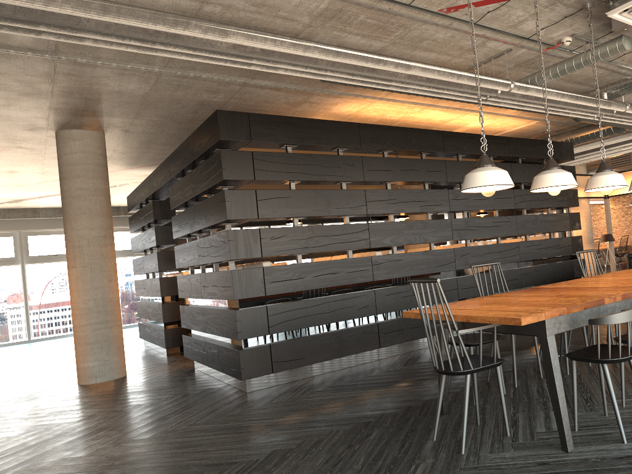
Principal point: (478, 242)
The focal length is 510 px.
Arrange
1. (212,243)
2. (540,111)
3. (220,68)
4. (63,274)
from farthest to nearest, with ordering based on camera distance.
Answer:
(63,274)
(540,111)
(212,243)
(220,68)

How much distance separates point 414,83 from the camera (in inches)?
181

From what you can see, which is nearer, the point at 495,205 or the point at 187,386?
the point at 187,386

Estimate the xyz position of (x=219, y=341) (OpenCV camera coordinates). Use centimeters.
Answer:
(-282, 108, 559)

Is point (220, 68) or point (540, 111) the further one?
point (540, 111)

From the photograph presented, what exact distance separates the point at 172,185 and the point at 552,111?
4.90m

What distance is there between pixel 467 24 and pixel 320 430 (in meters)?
3.46

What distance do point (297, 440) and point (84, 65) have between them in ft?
12.3

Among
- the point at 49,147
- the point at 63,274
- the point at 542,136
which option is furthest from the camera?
the point at 63,274

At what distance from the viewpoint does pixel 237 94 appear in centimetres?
560

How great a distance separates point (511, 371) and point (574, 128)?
18.2 ft

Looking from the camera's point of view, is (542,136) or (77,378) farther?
(542,136)

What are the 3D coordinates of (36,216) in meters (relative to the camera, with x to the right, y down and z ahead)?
(-10.30, -0.59, 11.96)

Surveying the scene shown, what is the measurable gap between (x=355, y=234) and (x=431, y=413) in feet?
8.63

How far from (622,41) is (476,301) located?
274cm

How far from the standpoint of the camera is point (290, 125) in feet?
17.7

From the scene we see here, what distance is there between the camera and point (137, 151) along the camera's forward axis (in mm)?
7625

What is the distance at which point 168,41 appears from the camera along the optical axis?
3307mm

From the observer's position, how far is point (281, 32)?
422 centimetres

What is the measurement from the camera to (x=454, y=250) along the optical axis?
6707 millimetres

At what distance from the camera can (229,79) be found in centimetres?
513

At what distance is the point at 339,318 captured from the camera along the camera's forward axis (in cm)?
559

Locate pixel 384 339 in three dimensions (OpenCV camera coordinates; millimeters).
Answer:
(-1084, 1129, 5938)
